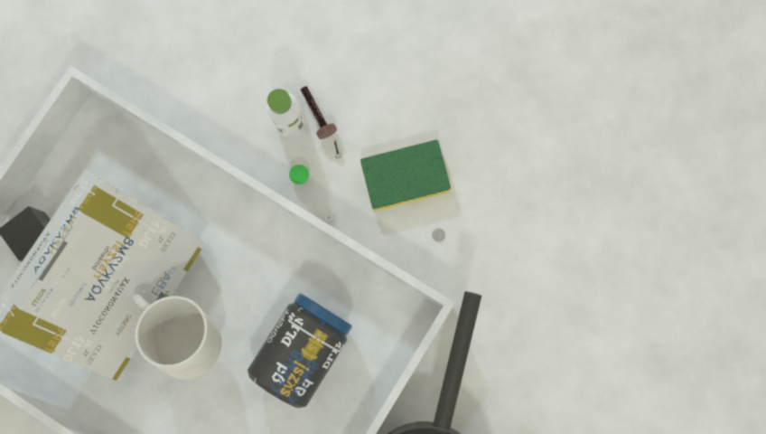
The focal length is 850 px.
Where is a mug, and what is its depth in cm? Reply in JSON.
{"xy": [177, 336], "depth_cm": 110.1}
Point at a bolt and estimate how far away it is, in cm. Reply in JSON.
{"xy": [318, 116], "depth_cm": 117.8}
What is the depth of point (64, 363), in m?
1.154
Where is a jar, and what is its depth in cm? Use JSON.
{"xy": [299, 352], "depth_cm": 105.7}
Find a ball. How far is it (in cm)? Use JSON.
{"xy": [299, 174], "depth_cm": 115.8}
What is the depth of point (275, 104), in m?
1.087
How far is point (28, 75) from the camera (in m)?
1.223
